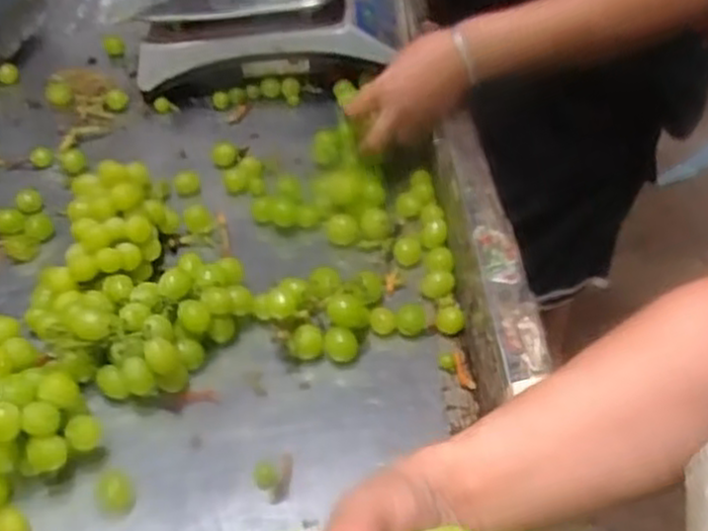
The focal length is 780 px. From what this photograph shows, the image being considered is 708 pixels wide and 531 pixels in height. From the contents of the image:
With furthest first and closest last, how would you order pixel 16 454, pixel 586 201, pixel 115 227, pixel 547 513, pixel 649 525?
pixel 586 201 → pixel 115 227 → pixel 16 454 → pixel 649 525 → pixel 547 513

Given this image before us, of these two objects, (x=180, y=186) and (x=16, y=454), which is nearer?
(x=16, y=454)

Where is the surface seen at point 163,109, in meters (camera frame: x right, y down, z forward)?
(-0.222, -0.182, 0.905)

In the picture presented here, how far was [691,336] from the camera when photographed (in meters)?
0.365

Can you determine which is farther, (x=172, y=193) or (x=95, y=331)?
(x=172, y=193)

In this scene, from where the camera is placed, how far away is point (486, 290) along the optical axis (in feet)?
1.852

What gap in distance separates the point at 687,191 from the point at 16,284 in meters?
1.821

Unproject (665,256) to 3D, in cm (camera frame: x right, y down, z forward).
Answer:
(80.7, -2.3, 201.9)

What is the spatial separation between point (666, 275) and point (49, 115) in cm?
163.4

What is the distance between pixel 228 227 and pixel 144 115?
0.263 metres

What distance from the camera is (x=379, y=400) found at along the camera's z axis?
0.583 metres

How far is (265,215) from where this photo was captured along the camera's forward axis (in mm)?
741

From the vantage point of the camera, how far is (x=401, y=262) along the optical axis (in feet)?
2.300

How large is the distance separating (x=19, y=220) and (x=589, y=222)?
0.620 meters

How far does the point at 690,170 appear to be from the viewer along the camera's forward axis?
2062 millimetres

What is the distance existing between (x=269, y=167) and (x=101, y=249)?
9.67 inches

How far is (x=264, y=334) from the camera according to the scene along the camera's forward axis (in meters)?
0.641

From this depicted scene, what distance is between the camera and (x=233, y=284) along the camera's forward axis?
633 millimetres

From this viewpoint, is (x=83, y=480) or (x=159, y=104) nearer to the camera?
(x=83, y=480)

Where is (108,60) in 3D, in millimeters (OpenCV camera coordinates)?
(-311, -259, 981)

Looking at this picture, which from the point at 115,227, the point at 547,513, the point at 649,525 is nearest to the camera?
the point at 547,513

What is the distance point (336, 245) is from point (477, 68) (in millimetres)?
205

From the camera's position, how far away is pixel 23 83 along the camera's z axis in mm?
967
